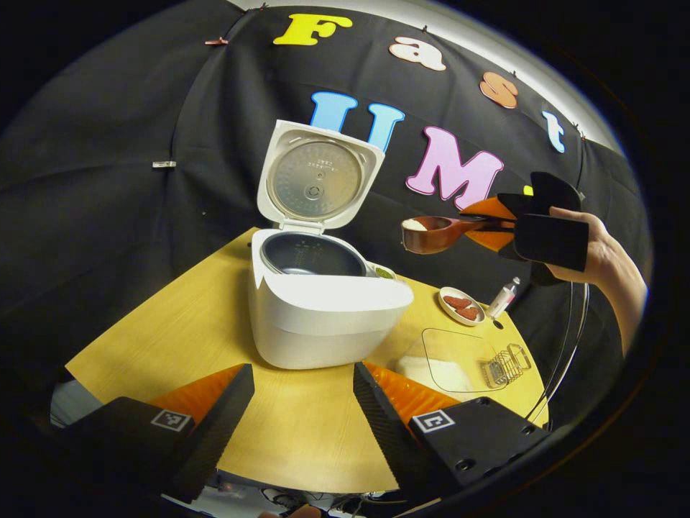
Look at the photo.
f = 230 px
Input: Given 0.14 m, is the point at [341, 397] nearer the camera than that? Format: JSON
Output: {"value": false}
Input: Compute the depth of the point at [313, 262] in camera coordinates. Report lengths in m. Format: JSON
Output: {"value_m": 0.536}
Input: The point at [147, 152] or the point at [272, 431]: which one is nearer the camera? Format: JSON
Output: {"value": "point at [272, 431]"}
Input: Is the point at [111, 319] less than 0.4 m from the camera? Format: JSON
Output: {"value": false}
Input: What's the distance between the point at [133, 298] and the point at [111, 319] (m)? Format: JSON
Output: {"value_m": 0.154}
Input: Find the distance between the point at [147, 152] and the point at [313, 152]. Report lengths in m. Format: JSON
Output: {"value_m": 0.633}
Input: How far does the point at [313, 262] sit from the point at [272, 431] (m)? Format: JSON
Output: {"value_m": 0.411}
